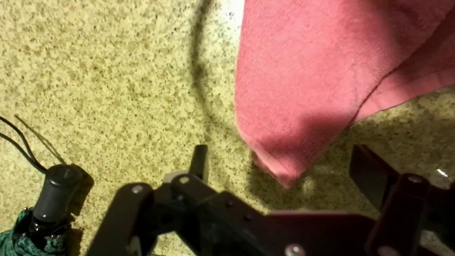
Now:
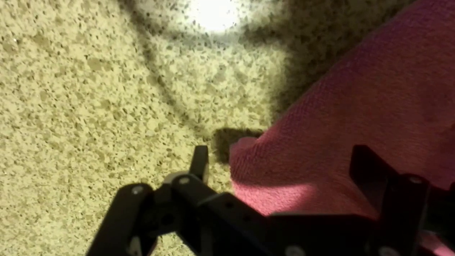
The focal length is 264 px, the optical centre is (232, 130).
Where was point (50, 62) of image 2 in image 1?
out of view
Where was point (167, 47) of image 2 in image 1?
out of view
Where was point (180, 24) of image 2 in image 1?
out of view
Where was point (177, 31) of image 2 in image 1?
out of view
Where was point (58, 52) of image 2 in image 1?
out of view
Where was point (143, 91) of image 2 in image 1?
out of view
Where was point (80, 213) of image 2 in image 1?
out of view
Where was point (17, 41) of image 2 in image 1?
out of view
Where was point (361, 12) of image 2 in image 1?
out of view
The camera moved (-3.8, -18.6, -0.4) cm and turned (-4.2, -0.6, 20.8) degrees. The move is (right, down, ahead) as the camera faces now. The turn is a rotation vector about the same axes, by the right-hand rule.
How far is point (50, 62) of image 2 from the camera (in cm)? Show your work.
In image 1: out of view, so can't triangulate
Depth by eye ≈ 19.1 cm
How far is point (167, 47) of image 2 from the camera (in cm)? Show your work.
In image 1: out of view, so can't triangulate
Depth by eye ≈ 17.4 cm
